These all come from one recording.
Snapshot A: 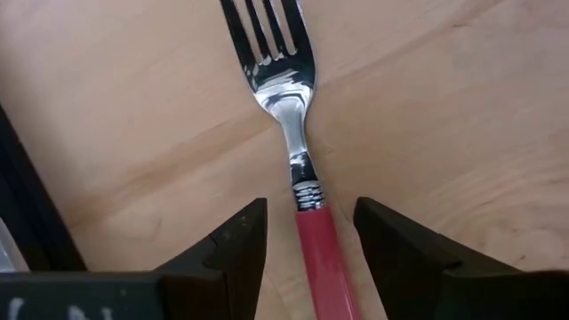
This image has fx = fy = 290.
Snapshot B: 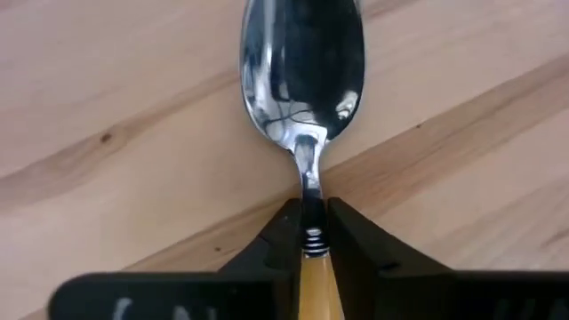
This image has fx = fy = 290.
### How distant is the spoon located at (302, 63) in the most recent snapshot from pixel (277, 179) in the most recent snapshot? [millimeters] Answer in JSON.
{"estimate_mm": 39}

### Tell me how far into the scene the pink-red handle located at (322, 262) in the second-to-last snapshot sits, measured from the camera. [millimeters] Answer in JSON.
{"estimate_mm": 102}

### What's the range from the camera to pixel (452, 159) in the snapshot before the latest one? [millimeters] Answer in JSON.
{"estimate_mm": 96}

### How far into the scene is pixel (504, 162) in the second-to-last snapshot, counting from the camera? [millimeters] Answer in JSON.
{"estimate_mm": 93}

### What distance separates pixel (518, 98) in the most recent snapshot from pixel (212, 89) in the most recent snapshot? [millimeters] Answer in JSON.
{"estimate_mm": 107}

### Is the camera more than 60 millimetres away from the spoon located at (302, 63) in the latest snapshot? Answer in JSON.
{"estimate": true}

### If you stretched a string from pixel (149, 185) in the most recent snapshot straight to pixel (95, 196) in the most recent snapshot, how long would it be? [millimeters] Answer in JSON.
{"estimate_mm": 18}

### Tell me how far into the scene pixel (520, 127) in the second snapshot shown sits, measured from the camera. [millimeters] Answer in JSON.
{"estimate_mm": 103}

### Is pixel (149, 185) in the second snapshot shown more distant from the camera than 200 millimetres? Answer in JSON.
{"estimate": false}

